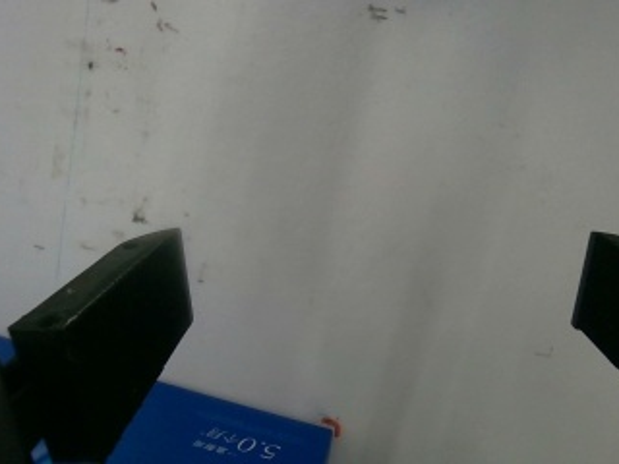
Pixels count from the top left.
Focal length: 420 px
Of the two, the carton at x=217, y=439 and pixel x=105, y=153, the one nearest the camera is the carton at x=217, y=439.
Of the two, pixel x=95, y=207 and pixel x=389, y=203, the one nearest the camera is pixel x=389, y=203.
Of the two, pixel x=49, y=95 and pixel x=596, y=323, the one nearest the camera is pixel x=596, y=323.
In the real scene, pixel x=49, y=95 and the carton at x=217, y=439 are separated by 18 centimeters, point to point.
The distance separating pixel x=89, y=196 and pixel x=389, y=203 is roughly 15 centimeters.
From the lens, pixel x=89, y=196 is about 21 centimeters away.
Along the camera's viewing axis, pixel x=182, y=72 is 20 centimeters out.
